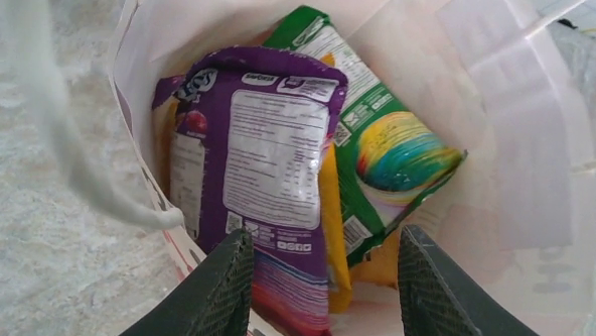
**If the arm must grab whichever item is horizontally nearer the right edge of the image, which does it take, the purple packet near (258, 109) or the green packet near (393, 159)?**
The green packet.

**Would moving the purple packet near (258, 109) a bit to the left, as the camera sees it, bring it sideways closer to the green packet near (393, 159)?**
No.

